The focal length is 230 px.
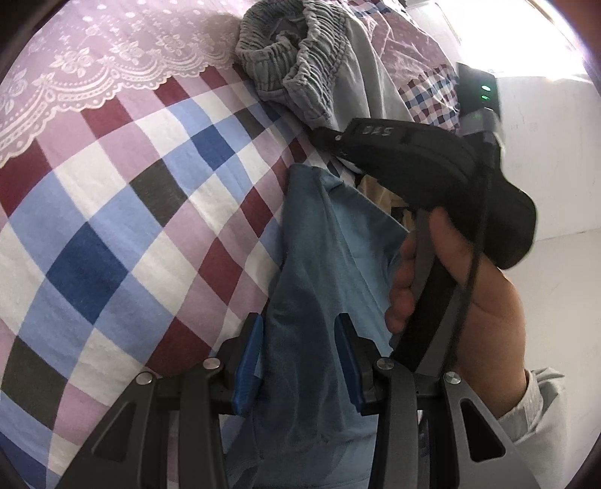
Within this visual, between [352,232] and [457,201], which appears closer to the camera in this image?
[457,201]

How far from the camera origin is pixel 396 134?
8.8 centimetres

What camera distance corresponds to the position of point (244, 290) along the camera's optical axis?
11.6 cm

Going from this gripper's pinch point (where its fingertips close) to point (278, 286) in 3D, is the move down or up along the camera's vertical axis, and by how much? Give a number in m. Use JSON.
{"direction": "up", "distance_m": 0.020}

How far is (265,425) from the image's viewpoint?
0.096m

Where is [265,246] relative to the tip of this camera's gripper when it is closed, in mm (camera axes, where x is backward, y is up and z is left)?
(-8, 43, 18)

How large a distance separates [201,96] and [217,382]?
154mm

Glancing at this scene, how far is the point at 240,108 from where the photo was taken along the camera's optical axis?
0.138 meters

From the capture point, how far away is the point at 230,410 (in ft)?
0.207

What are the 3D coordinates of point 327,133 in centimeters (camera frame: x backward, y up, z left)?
(-15.9, 9.9, -2.5)

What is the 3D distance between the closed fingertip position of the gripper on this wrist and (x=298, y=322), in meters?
0.002

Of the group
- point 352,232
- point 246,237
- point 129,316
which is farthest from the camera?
point 352,232

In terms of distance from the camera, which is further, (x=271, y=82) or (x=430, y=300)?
(x=271, y=82)

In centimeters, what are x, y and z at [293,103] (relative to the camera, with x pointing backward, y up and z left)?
(-15.9, 13.0, 0.2)

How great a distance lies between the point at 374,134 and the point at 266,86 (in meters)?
0.113

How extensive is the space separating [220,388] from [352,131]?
0.456 feet

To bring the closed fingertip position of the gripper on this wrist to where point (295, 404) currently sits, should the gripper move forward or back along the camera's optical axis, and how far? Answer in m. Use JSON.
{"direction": "back", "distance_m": 0.019}

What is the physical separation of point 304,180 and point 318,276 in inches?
2.77

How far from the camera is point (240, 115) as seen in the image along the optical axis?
13.7 centimetres

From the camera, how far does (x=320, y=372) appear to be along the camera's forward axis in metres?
0.132

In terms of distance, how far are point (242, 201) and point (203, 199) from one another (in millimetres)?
28

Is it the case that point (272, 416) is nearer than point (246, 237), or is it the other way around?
point (272, 416)

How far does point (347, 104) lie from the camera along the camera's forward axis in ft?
0.611

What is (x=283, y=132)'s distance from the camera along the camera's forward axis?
0.176m

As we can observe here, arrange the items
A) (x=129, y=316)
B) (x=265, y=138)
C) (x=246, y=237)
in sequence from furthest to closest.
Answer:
(x=265, y=138) > (x=246, y=237) > (x=129, y=316)

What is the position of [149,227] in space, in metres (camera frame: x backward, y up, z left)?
(-0.075, 0.013, 0.056)

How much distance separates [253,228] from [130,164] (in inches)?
3.08
